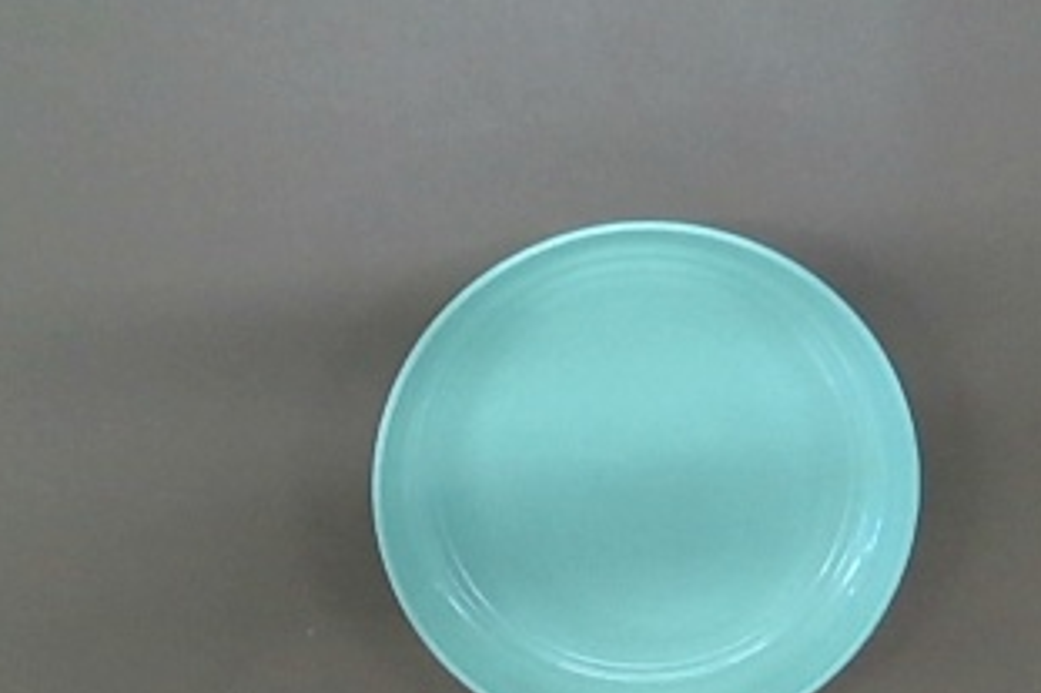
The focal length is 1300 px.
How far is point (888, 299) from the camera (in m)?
0.48
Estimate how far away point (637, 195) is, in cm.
47.5
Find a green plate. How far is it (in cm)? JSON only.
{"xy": [651, 463], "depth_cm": 48.6}
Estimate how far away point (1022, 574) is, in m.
0.50
